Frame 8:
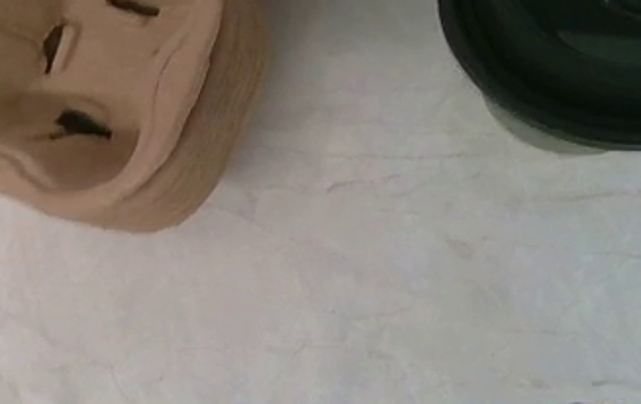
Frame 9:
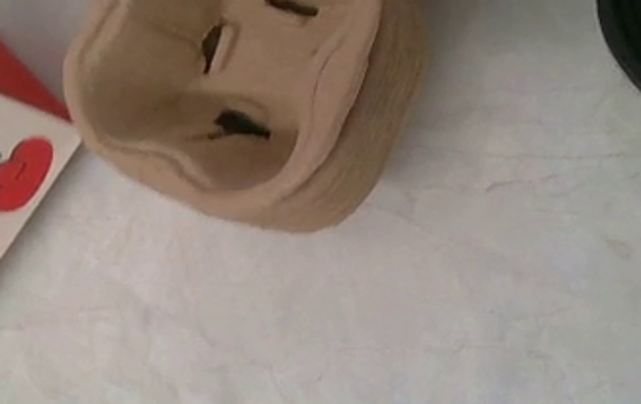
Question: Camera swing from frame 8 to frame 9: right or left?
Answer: Left.

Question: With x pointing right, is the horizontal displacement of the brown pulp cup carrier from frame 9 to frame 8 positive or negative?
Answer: Negative.

